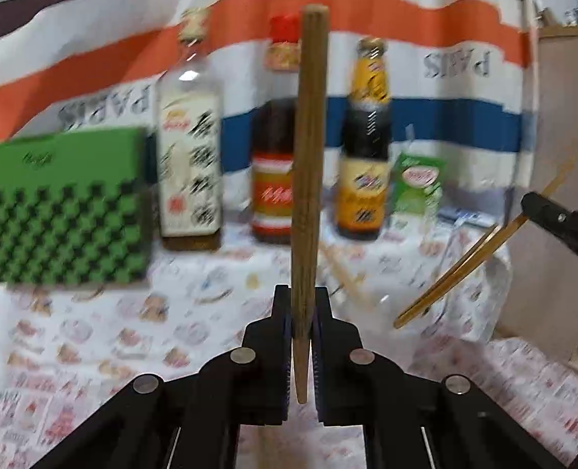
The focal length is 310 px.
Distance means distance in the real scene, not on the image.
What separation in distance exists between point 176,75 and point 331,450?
0.388 metres

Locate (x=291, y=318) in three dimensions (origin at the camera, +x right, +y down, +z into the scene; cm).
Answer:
(0.1, 2.9, 10.6)

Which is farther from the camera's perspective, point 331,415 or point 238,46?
point 238,46

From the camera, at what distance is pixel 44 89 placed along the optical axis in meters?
0.232

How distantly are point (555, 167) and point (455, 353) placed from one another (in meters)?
0.311

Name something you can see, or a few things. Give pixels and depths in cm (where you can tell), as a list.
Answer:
- green box (64, 206): 21.2 cm
- chopstick (306, 201)

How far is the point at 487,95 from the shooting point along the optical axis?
30.4 cm

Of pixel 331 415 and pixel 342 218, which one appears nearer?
pixel 331 415

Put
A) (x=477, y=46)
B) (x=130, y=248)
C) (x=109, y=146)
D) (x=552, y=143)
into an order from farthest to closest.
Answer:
(x=552, y=143)
(x=477, y=46)
(x=130, y=248)
(x=109, y=146)

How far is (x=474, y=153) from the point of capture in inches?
13.18

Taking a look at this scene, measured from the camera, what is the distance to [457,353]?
36.3cm

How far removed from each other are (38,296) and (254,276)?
0.240 meters

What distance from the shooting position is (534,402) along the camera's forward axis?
0.852ft

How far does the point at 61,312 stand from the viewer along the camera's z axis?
0.849 feet

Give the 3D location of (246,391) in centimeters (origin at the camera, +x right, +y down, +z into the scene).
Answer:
(-1.1, 4.0, 7.2)

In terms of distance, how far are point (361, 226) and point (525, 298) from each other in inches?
12.79

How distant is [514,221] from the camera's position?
189 millimetres

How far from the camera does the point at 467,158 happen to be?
0.344 m
